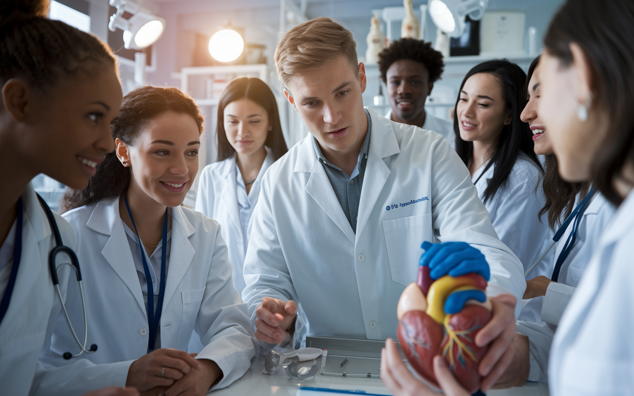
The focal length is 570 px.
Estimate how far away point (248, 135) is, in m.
1.863
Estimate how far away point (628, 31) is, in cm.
60.2
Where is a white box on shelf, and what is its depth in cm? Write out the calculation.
Position in the image: (502, 32)
Edges: (480, 51), (525, 15)
Size in pixels = √((525 − 480)² + (51 − 15)²) = 58 px
Actual size ≈ 28.1 cm
Depth = focal length × actual size ÷ size in pixels = 570 × 28.1 ÷ 58 = 276.2 cm
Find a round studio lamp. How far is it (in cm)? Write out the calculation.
Position in the image: (142, 30)
Edges: (124, 43), (162, 18)
Size in pixels = √((162 − 124)² + (43 − 18)²) = 45 px
Actual size ≈ 15.4 cm
Depth = focal length × actual size ÷ size in pixels = 570 × 15.4 ÷ 45 = 195.1 cm
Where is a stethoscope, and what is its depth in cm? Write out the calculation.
Position in the image: (570, 236)
Edges: (525, 277), (593, 188)
Size in pixels = √((593 − 525)² + (277 − 188)²) = 112 px
Actual size ≈ 20.9 cm
Depth = focal length × actual size ÷ size in pixels = 570 × 20.9 ÷ 112 = 106.4 cm
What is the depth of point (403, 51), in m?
2.144
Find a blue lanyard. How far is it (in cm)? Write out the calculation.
Position in the image: (148, 279)
Edges: (126, 194), (153, 349)
Size in pixels = √((153 − 126)² + (349 − 194)²) = 157 px
Actual size ≈ 29.4 cm
Depth = focal length × actual size ÷ size in pixels = 570 × 29.4 ÷ 157 = 106.7 cm
